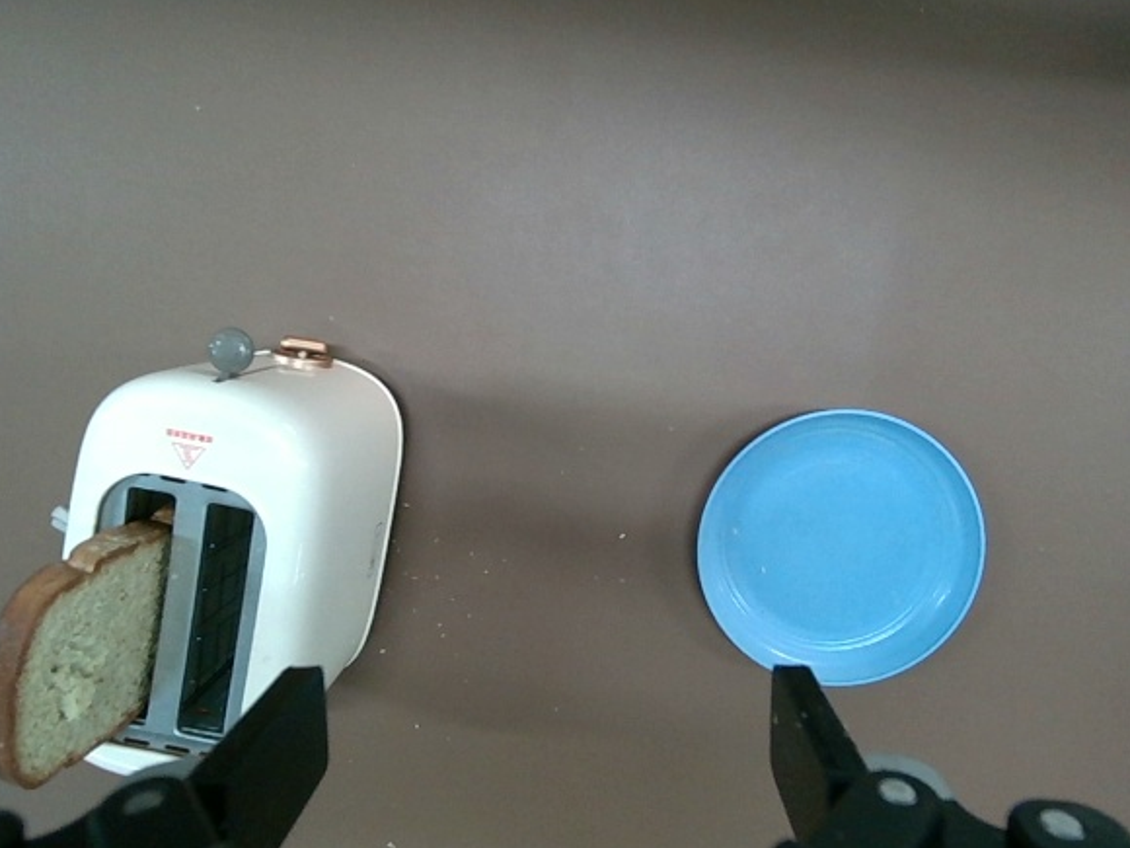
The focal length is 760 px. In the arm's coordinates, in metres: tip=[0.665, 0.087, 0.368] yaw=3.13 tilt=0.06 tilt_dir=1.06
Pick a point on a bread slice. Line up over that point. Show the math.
Bread slice: at (71, 652)
Spot straight below the gripper: (599, 409)
Error right in the image ≈ -0.235 m
Error up in the image ≈ -0.074 m
Image right, in the arm's axes = (cos(yaw), sin(yaw)) = (cos(3.13), sin(3.13)) = (-1.000, 0.012)
Image up, in the arm's axes = (-sin(yaw), cos(yaw)) = (-0.012, -1.000)
Move = error right × image right + error up × image up = -0.235 × (-1.000, 0.012) + (-0.074) × (-0.012, -1.000) = (0.236, 0.071) m
Goal = tip + move = (0.665, 0.087) + (0.236, 0.071) = (0.901, 0.158) m
Distance to move = √(0.236² + 0.071²) = 0.246 m
Lined up before the move (within 0.02 m)? 0.246 ≥ 0.02, so no
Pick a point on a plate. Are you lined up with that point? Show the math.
Plate: at (840, 542)
Spot straight below the gripper: (599, 409)
Error right in the image ≈ 0.170 m
Error up in the image ≈ -0.098 m
Image right, in the arm's axes = (cos(yaw), sin(yaw)) = (cos(3.13), sin(3.13)) = (-1.000, 0.012)
Image up, in the arm's axes = (-sin(yaw), cos(yaw)) = (-0.012, -1.000)
Move = error right × image right + error up × image up = 0.170 × (-1.000, 0.012) + (-0.098) × (-0.012, -1.000) = (-0.169, 0.100) m
Goal = tip + move = (0.665, 0.087) + (-0.169, 0.100) = (0.496, 0.187) m
Distance to move = √((-0.169)² + 0.100²) = 0.196 m
Lined up (within 0.02 m)? 0.196 ≥ 0.02, so no
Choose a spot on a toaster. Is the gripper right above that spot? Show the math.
Toaster: at (269, 447)
Spot straight below the gripper: (599, 409)
Error right in the image ≈ -0.160 m
Error up in the image ≈ 0.009 m, ignoring height (the point only appears below the landing spot because of the viewpoint)
Image right, in the arm's axes = (cos(yaw), sin(yaw)) = (cos(3.13), sin(3.13)) = (-1.000, 0.012)
Image up, in the arm's axes = (-sin(yaw), cos(yaw)) = (-0.012, -1.000)
Move = error right × image right + error up × image up = -0.160 × (-1.000, 0.012) + 0.009 × (-0.012, -1.000) = (0.160, -0.011) m
Goal = tip + move = (0.665, 0.087) + (0.160, -0.011) = (0.825, 0.076) m
Distance to move = √(0.160² + (-0.011)²) = 0.160 m
Lined up (within 0.02 m)? 0.160 ≥ 0.02, so no
